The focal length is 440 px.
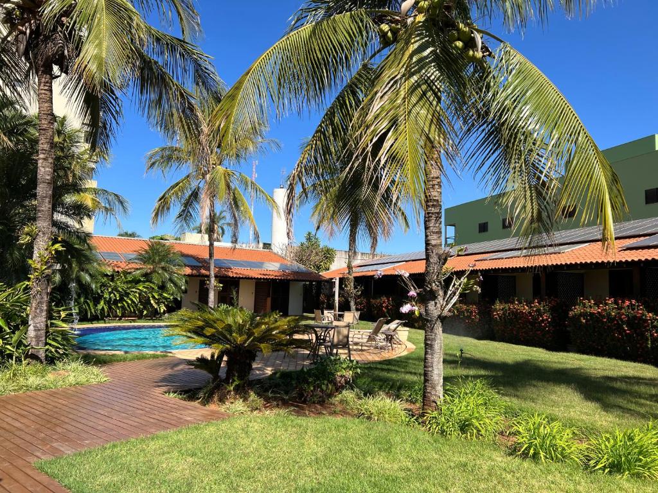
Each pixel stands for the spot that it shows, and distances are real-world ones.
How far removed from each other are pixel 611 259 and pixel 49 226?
13.9m

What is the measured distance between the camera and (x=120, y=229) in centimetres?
2230

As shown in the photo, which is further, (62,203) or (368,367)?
(62,203)

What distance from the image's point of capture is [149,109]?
927 cm

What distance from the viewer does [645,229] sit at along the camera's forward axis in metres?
14.7

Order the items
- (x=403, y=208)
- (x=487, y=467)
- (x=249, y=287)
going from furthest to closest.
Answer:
(x=249, y=287) > (x=403, y=208) > (x=487, y=467)

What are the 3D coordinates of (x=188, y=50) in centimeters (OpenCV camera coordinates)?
(-288, -402, 904)

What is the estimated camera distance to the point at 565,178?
14.9 feet

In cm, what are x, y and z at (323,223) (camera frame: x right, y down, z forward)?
(-10, -43, 812)

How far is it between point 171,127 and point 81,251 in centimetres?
577

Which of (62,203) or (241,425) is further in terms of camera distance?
(62,203)

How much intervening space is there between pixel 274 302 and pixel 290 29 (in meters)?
23.5

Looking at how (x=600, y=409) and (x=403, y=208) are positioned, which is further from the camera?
(x=600, y=409)

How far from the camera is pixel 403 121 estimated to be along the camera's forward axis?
420 centimetres

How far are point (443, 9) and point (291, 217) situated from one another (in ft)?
10.6

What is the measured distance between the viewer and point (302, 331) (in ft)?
25.0

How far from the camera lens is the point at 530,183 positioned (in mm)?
6020

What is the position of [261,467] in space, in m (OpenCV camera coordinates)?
(-0.63, 2.06, 4.10)

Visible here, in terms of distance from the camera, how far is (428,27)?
4.76 metres

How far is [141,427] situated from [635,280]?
43.9ft

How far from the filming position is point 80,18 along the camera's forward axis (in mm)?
6941

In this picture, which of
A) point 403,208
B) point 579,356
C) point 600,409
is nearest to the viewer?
point 403,208

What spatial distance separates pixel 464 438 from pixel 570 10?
207 inches
